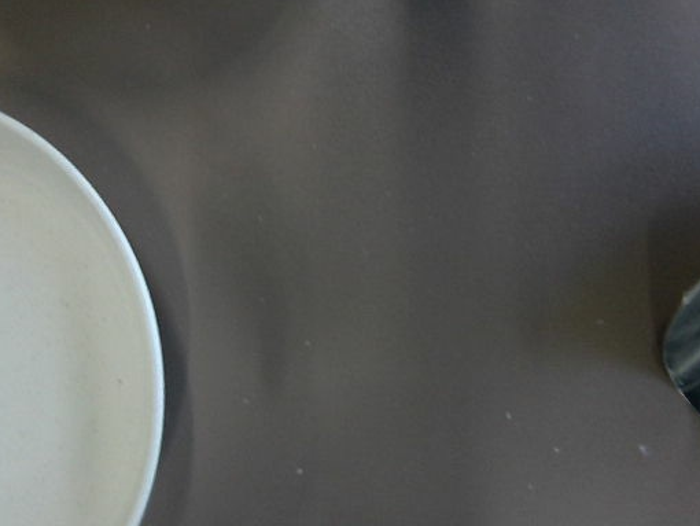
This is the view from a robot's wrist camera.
pixel <391, 59> distance from pixel <231, 106> (millimetres): 60
pixel <404, 407> distance from pixel <142, 65> (millimetres): 155
pixel <610, 77> distance from pixel <240, 173> (millimetres): 131
depth reading for pixel <240, 173> (millimetres): 226
